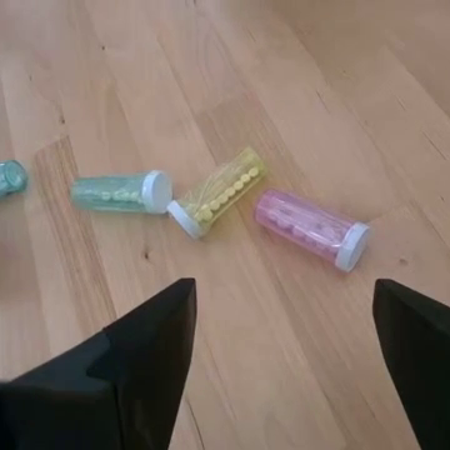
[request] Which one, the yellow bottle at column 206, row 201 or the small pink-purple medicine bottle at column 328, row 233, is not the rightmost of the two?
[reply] the yellow bottle
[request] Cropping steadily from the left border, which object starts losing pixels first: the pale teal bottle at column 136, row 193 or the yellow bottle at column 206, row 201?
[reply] the pale teal bottle
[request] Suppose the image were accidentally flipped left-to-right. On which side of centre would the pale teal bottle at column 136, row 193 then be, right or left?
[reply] right
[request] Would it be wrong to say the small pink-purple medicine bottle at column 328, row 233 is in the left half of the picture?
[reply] yes
